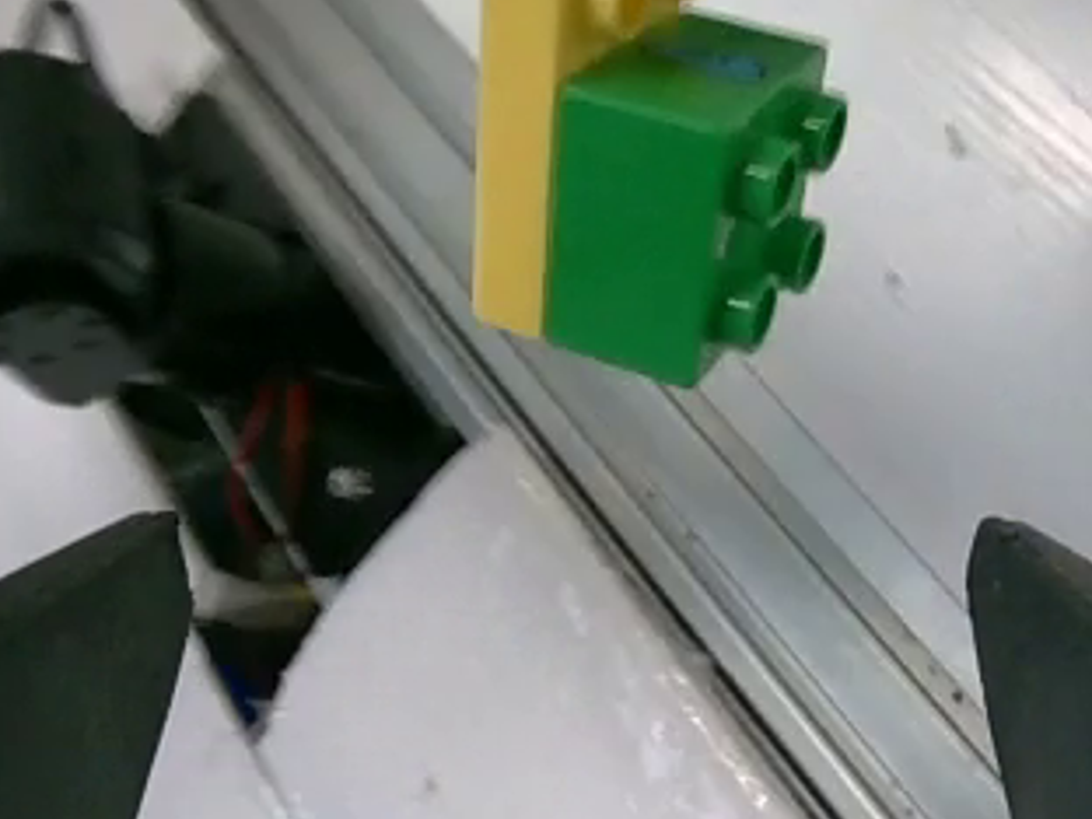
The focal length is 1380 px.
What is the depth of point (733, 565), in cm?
38.8
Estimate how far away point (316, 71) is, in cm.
52.0
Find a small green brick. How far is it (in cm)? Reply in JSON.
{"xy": [691, 131], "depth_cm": 13.6}
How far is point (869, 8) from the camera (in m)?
0.388
